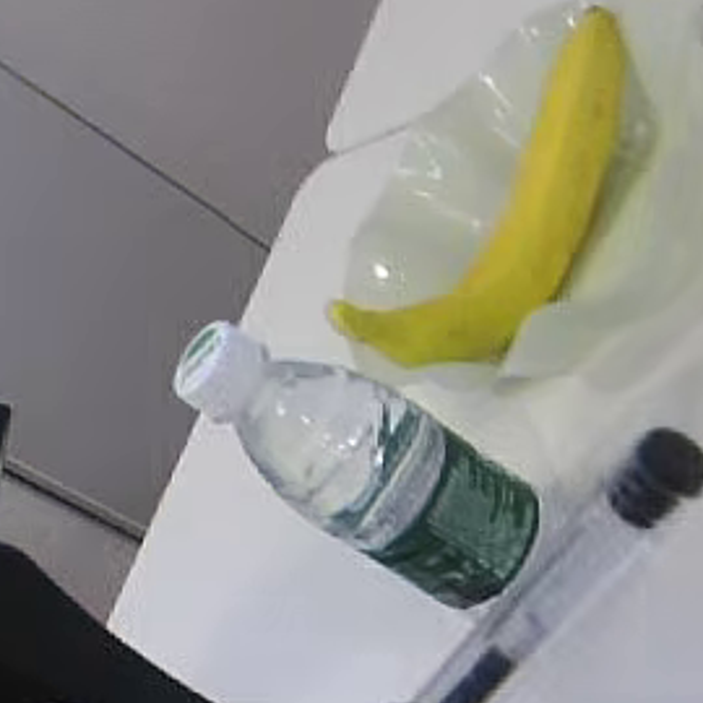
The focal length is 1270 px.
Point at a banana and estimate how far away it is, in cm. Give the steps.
Pixel: (540, 193)
Edge pixels: (396, 360), (626, 91)
Size in the image = sqrt((626 - 396)**2 + (360 - 91)**2) = 354 px
Actual size ~ 16.8 cm
Distance = focal length * actual size / size in the image = 1270 * 16.8 / 354 = 60.3 cm
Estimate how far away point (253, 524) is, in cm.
74.9
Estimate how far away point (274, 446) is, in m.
0.46
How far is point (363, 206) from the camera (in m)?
0.82
